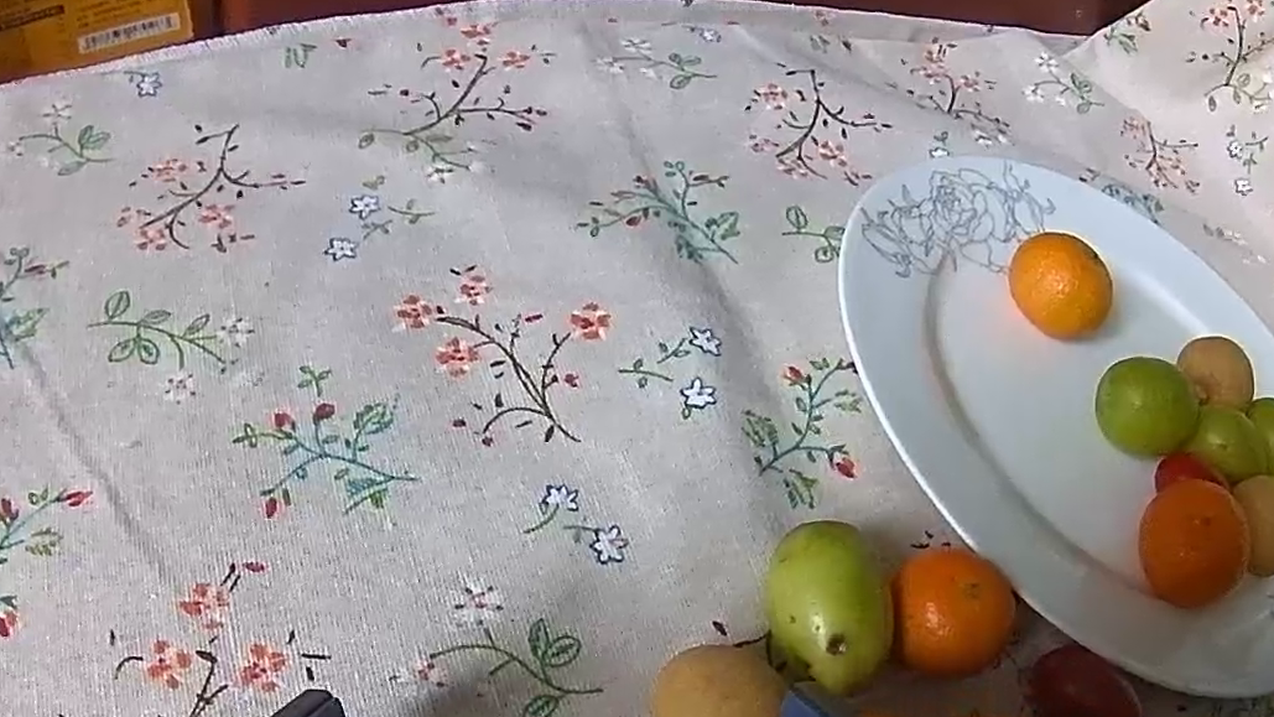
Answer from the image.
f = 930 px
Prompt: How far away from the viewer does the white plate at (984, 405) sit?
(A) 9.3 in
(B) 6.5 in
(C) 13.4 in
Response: (A) 9.3 in

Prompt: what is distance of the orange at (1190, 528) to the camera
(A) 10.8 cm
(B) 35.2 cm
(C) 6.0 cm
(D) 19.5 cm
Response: (D) 19.5 cm

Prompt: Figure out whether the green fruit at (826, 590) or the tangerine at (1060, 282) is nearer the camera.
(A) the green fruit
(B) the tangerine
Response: (A) the green fruit

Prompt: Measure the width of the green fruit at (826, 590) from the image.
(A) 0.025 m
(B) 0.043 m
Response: (A) 0.025 m

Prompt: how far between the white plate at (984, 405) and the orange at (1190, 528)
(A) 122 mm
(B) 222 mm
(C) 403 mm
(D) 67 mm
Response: (D) 67 mm

